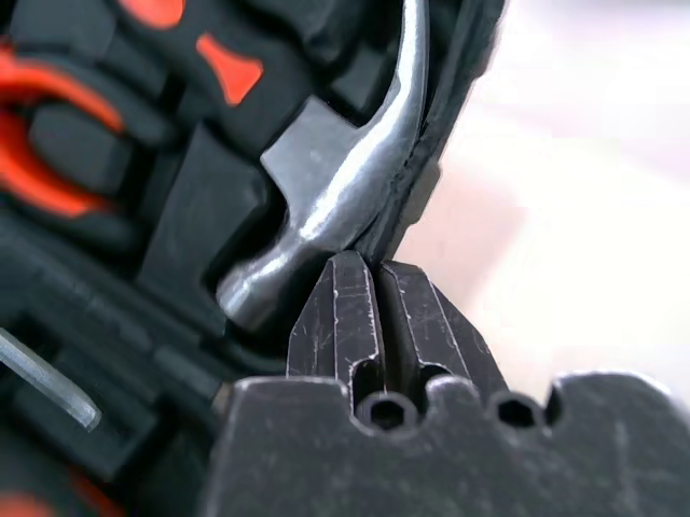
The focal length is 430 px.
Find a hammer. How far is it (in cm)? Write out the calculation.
Position in the image: (334, 169)
Edges: (220, 305), (427, 56)
Span in the image = √((427 - 220)² + (305 - 56)²) = 324 px
Real span ≈ 6.9 cm
Distance = focal length · real span / span in the image = 430 · 6.9 / 324 = 9.2 cm
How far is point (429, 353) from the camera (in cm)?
5.9
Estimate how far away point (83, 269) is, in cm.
9.8
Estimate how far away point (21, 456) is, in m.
0.09
